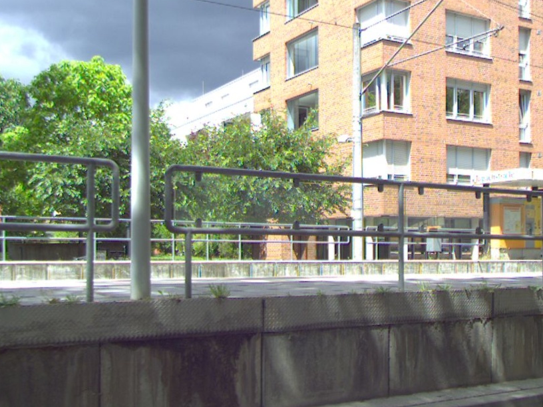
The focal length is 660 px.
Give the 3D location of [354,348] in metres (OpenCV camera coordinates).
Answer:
(0.67, 1.12, 5.21)

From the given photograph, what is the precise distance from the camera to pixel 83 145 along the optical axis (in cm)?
1922

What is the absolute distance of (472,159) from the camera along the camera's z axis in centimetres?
2904

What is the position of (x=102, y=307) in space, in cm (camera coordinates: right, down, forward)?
(-109, 65, 420)

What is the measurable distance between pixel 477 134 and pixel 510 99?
265 cm

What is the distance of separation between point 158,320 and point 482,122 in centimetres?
2690

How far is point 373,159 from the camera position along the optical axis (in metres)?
26.9

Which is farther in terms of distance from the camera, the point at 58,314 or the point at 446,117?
the point at 446,117

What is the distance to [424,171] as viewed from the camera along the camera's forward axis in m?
27.2

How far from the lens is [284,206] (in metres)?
22.0

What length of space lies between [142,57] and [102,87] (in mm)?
30207

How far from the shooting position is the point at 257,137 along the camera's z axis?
21.7 m

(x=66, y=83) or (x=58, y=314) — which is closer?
(x=58, y=314)

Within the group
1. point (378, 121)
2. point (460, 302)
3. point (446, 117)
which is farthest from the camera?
point (446, 117)

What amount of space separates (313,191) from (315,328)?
59.9ft

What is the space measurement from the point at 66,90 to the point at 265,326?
30160 mm

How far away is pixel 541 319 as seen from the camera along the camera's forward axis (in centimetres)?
633

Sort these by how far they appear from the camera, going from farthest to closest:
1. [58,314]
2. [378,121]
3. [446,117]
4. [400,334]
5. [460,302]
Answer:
[446,117], [378,121], [460,302], [400,334], [58,314]

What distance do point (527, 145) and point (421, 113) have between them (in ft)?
21.3

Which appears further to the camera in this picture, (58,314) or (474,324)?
(474,324)

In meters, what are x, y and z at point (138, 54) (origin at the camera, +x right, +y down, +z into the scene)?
(-0.91, -0.97, 4.53)

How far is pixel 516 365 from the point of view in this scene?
6.11 meters

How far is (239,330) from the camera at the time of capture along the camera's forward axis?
468 centimetres
